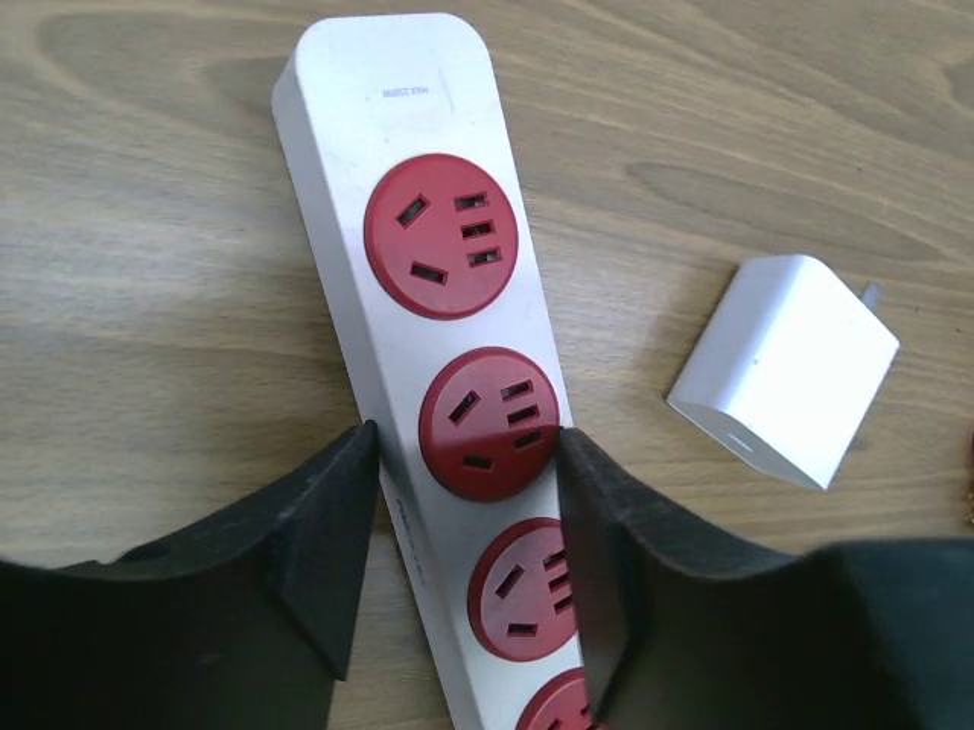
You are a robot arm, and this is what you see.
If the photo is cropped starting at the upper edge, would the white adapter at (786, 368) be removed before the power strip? no
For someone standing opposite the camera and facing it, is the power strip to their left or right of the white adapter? right
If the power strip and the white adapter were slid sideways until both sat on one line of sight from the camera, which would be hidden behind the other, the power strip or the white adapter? the white adapter
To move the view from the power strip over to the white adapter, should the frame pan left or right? right
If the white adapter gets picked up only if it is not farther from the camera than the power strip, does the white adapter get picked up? no
